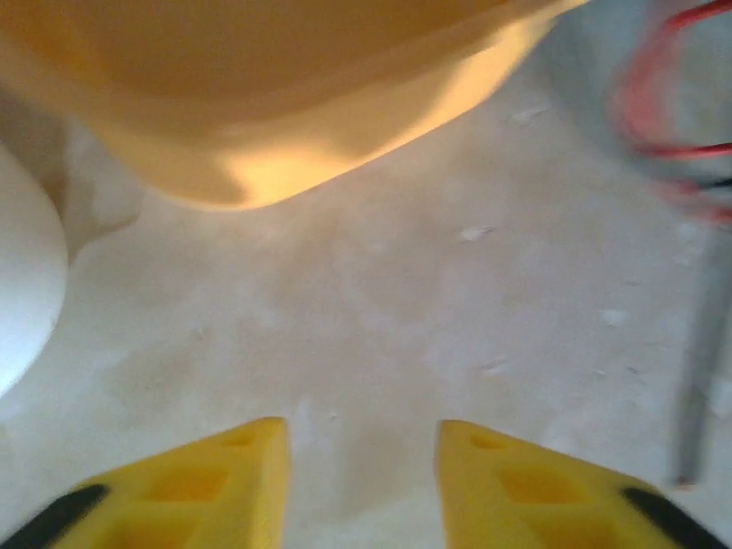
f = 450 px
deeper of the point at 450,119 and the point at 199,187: The point at 450,119
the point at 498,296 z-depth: 144 mm
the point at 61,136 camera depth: 136 mm
